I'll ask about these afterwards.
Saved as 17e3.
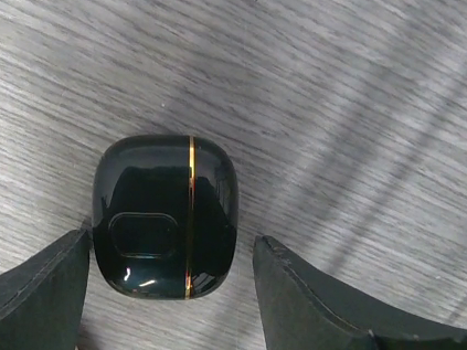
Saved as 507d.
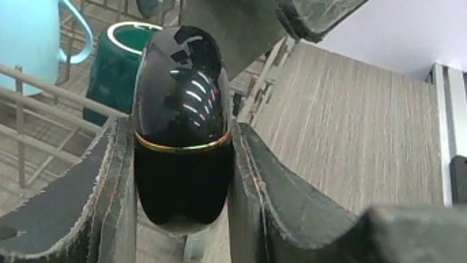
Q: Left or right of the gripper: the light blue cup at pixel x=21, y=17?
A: Left
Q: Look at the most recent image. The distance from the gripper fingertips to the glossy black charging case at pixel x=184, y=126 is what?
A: About 4.1 cm
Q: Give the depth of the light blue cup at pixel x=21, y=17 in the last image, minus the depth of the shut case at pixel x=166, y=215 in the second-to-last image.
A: 34.4 cm
